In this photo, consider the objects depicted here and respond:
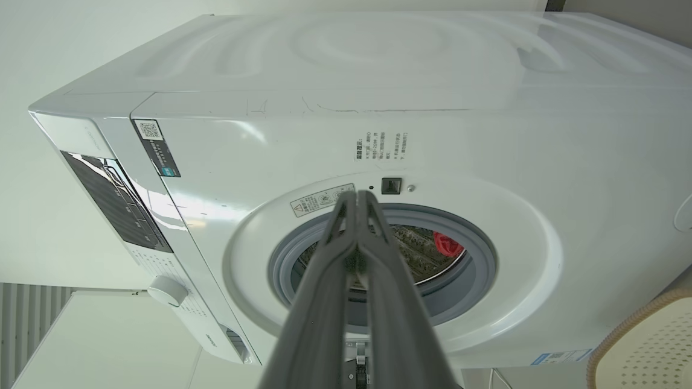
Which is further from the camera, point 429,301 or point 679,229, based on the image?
point 429,301

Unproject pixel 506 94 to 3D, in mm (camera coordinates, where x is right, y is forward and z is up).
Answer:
(153, 276, 95)

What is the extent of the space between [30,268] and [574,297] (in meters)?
1.94

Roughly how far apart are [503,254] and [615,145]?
198 millimetres

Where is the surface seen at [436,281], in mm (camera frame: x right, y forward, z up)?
(180, 594, -172)

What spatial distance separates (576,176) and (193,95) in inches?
15.56

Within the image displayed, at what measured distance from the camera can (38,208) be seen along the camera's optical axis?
3.475 ft

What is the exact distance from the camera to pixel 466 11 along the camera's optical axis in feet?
2.20

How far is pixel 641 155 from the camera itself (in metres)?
0.28

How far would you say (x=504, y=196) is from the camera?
13.36 inches

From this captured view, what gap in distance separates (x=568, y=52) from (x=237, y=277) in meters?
0.57

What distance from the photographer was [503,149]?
277 millimetres

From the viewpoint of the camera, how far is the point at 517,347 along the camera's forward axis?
1.894ft

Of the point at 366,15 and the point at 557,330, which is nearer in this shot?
the point at 557,330

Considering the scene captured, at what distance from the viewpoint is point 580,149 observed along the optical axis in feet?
0.91

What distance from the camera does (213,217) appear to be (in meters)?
0.35

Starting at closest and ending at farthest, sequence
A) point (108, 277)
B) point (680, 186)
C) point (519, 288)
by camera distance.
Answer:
point (680, 186) < point (519, 288) < point (108, 277)

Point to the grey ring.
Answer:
(481, 270)
